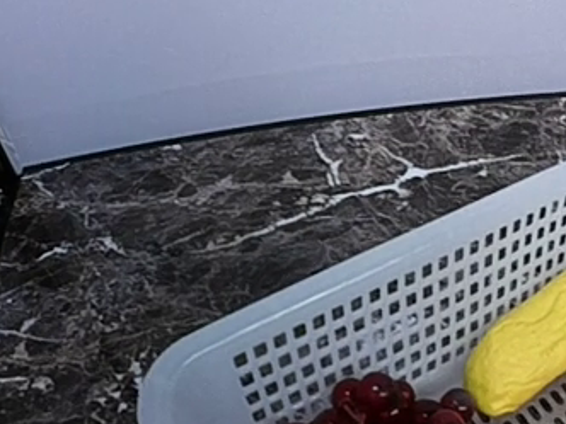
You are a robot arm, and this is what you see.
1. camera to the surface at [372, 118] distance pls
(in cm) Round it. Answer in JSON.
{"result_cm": 53}
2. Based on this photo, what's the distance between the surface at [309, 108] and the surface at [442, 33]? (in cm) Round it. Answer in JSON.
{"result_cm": 15}
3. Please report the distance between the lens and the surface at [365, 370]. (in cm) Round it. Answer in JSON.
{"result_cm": 30}
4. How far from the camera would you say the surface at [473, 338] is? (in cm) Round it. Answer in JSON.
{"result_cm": 33}
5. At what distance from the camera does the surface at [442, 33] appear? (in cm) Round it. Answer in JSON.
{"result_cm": 52}
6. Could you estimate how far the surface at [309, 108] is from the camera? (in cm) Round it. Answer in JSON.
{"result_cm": 56}
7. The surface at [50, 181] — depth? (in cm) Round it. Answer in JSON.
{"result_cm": 52}
